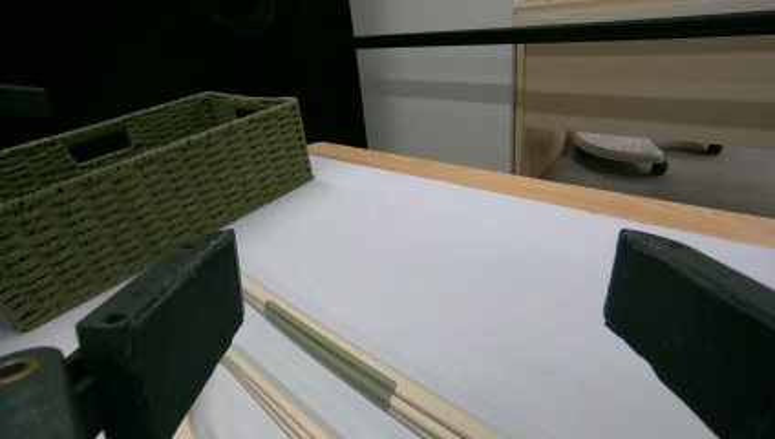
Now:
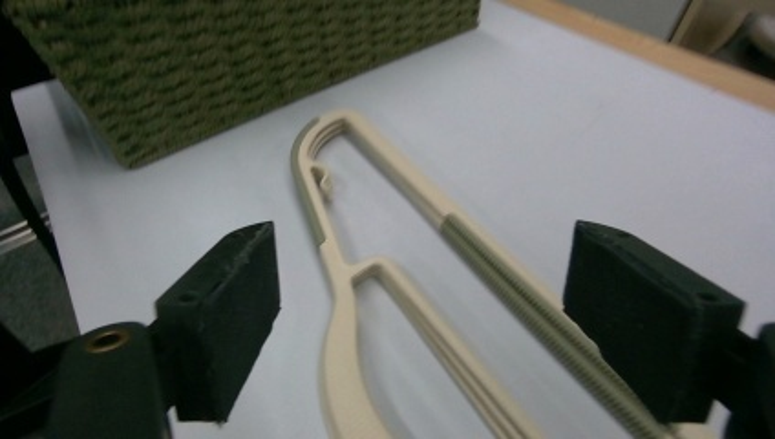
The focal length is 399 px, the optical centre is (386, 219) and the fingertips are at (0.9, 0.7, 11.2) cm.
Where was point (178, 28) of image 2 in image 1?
[65, 219]
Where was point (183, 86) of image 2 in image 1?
[71, 259]
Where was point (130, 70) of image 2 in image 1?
[26, 254]
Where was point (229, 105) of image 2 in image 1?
[112, 266]
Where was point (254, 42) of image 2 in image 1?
[129, 219]
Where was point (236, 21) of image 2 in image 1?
[112, 207]
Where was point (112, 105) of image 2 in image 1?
[9, 282]
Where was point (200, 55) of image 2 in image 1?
[84, 235]
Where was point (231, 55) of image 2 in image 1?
[110, 231]
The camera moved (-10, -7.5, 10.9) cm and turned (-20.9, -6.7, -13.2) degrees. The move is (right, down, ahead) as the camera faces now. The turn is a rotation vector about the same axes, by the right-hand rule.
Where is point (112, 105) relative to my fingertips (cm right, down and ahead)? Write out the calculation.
Same point in image 1: (9, 282)
Lens distortion: small
Corrected for the turn = (9, 282) rotated by (20.9, 6.7, 13.2) degrees = (86, 58)
Shift in y = 58 - 105 = -47 px
Pixels from centre = 58 - 219 = -161 px
Depth = (focal length × move down - pixels from centre × move ahead) / shift = (399 × (-7.5) - (-161) × 10.9) / (-47) = (-2992.5 - (-1754.9)) / (-47) = -1237.6 / (-47) = 26.3 cm
Right of the camera ≈ -18.3 cm
Down from the camera ≈ -7.6 cm
Offset = (right, down, depth) - fingertips = (-18.3, -7.6, 26.3) - (0.9, 0.7, 11.2) = (-19.2, -8.3, 15.1) cm
Between the fingers? no
